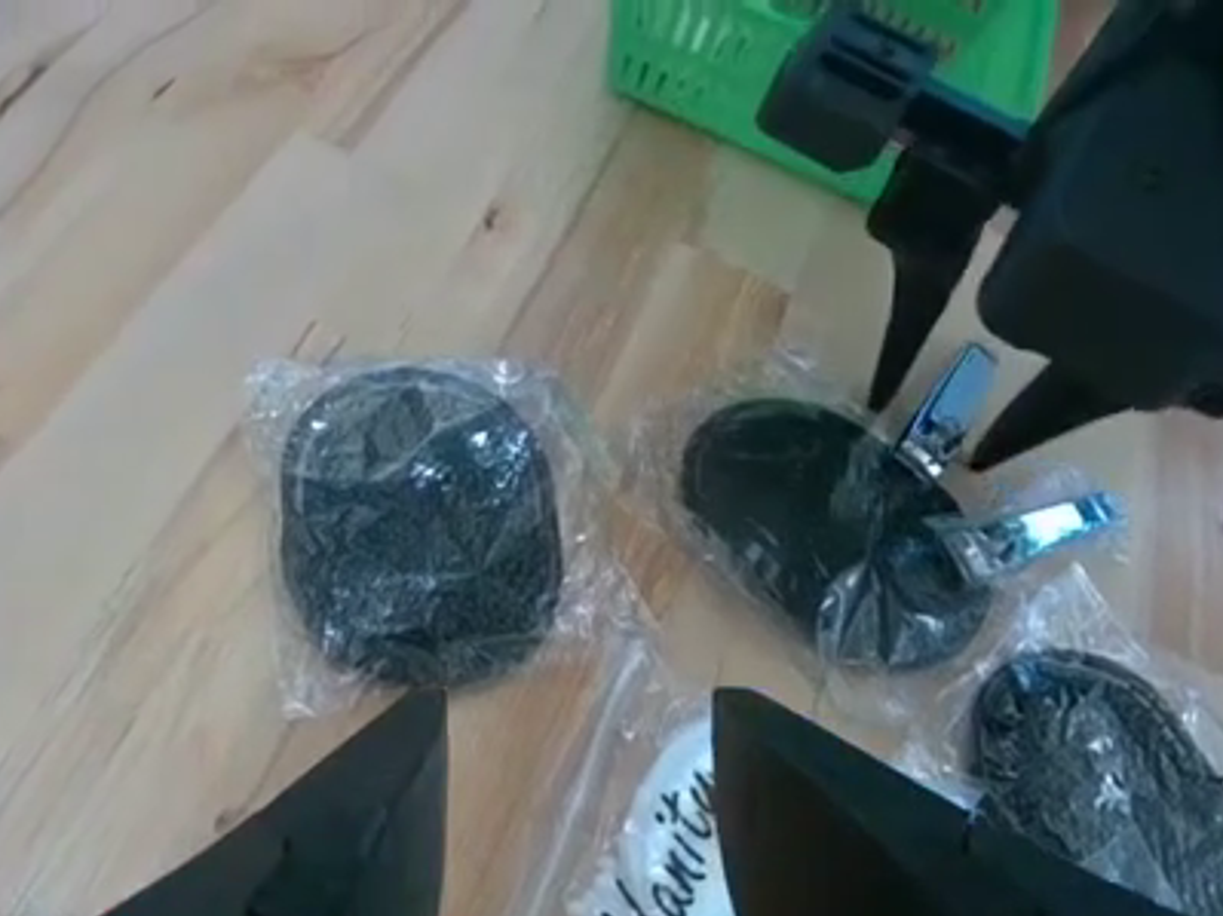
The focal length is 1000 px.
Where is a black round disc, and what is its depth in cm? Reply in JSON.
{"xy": [807, 494], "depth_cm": 28.6}
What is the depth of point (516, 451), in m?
0.278
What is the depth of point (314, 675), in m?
0.245
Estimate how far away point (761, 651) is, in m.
0.272
